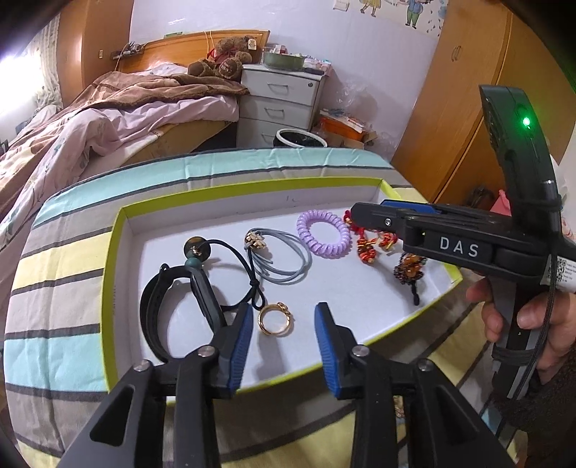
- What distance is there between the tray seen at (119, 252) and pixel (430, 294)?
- ~27.7 cm
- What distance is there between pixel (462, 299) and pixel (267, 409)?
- ~22.6 cm
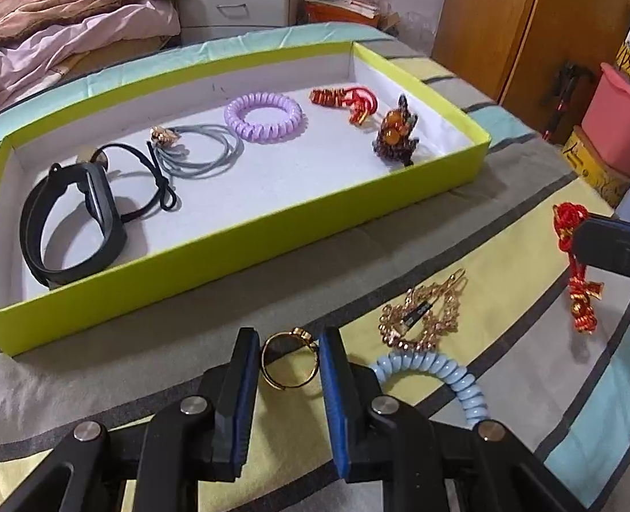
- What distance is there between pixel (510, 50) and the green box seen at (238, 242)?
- ~90.9 cm
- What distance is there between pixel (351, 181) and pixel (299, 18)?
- ~123.8 cm
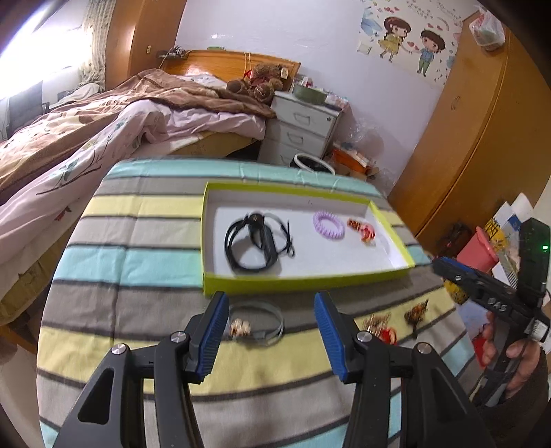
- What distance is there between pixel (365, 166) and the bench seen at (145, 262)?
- ~146.6 cm
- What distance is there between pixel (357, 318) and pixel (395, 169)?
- ~163.7 cm
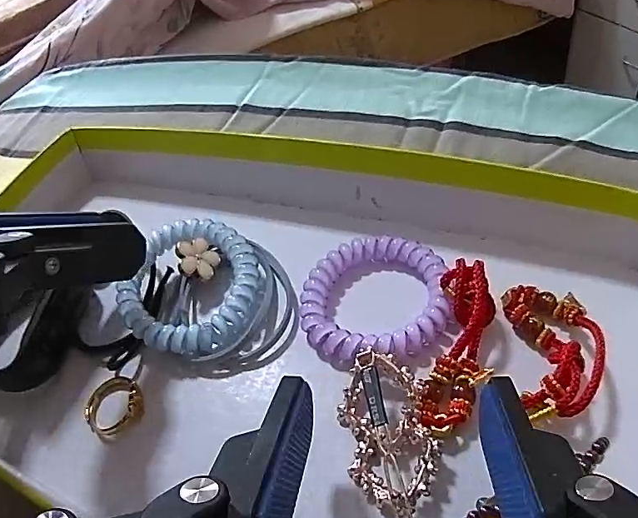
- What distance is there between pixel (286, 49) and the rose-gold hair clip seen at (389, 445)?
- ~69.8 cm
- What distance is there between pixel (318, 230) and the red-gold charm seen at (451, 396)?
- ~9.0 cm
